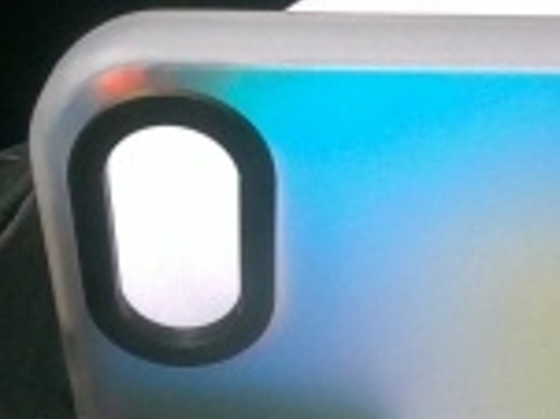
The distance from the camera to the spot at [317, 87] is 68 millimetres.
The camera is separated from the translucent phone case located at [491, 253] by 76 millimetres.
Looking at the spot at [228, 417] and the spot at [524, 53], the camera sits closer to the spot at [524, 53].
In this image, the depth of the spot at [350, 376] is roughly 84 millimetres.
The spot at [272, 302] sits 80 millimetres from the camera.
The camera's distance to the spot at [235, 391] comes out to 87 millimetres.
